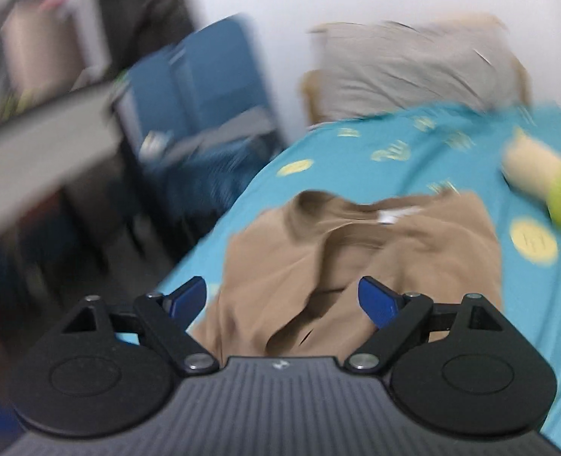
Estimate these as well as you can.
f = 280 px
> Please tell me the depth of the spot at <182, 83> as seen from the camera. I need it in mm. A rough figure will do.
1179
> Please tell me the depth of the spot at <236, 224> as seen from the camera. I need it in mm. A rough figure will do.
449
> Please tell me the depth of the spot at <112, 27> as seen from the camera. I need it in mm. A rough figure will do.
1265
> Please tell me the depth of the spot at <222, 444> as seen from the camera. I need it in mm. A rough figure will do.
36
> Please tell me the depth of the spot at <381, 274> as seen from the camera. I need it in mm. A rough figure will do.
179
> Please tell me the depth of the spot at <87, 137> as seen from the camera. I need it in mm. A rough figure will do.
523
